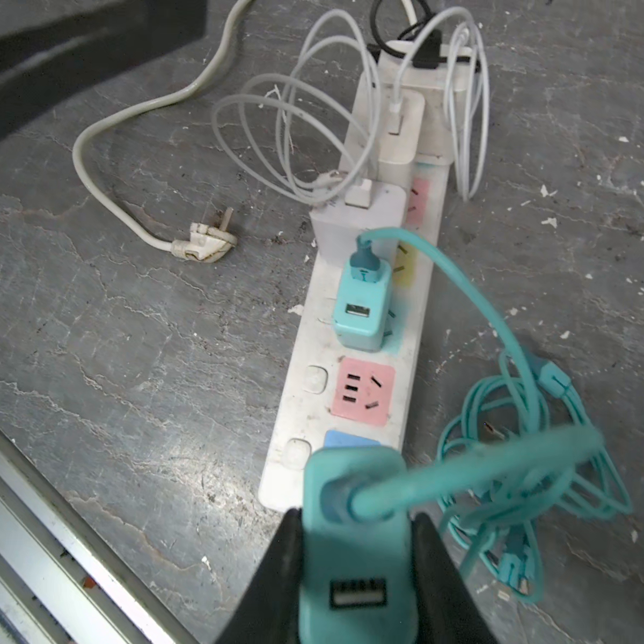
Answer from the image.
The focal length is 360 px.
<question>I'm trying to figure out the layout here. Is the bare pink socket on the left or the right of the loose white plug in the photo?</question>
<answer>right</answer>
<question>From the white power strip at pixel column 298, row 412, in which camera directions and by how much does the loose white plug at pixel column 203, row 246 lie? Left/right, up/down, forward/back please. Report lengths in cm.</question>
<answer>left: 7.7 centimeters, then up: 10.3 centimeters, then forward: 4.4 centimeters</answer>
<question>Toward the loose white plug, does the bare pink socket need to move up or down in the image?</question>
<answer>up</answer>
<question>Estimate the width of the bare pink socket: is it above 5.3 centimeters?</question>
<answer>nope</answer>
